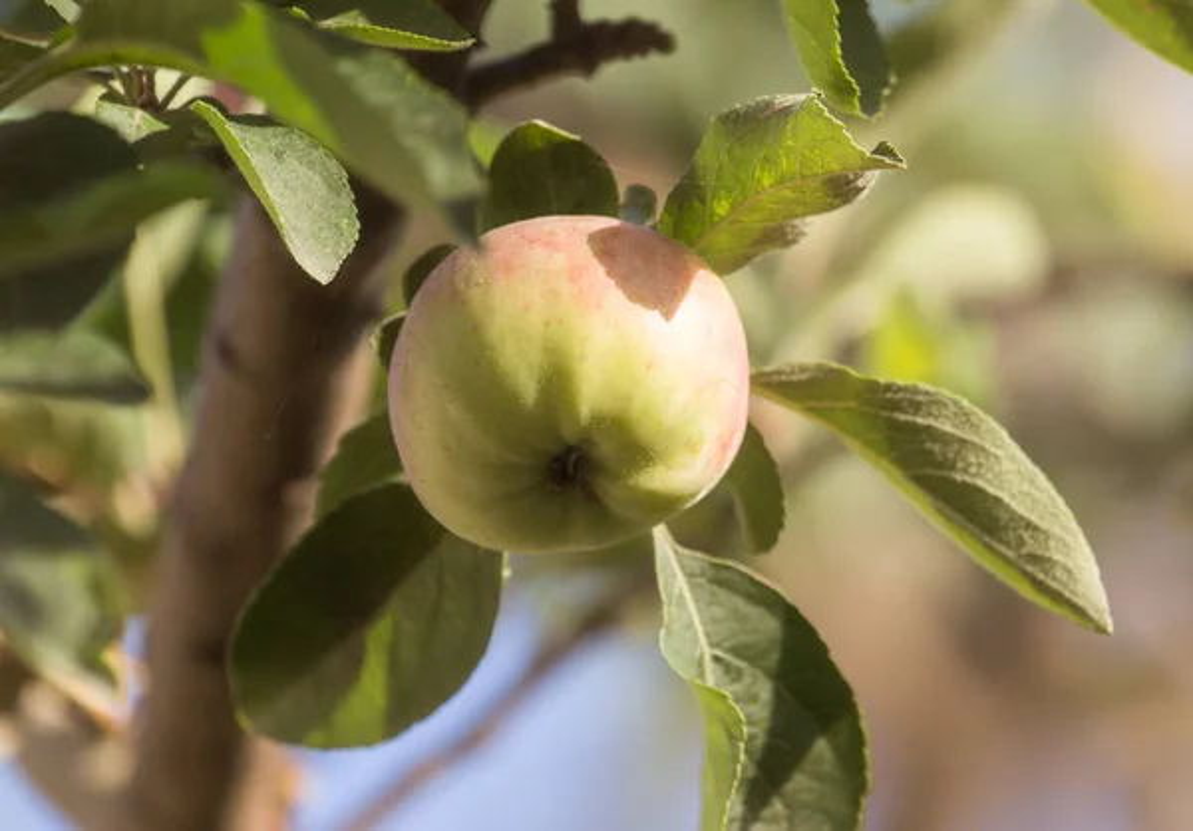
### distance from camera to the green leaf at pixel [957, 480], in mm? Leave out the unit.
430

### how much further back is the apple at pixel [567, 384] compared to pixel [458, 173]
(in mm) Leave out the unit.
78

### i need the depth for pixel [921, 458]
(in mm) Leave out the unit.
433

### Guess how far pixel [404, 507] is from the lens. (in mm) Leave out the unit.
440

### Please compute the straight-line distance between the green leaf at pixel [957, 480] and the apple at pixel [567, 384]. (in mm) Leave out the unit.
87

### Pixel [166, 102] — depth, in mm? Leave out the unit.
406

